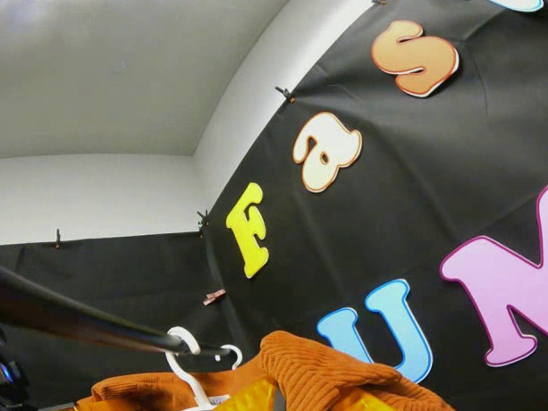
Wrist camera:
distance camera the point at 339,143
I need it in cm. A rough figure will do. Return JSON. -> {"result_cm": 71}
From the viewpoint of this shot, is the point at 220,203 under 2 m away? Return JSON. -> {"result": true}
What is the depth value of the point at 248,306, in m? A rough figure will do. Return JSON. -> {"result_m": 0.96}
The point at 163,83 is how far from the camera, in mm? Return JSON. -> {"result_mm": 1899}
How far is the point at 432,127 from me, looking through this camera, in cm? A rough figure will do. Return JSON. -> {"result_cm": 50}
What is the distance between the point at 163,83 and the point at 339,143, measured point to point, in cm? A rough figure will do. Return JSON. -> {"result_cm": 180}
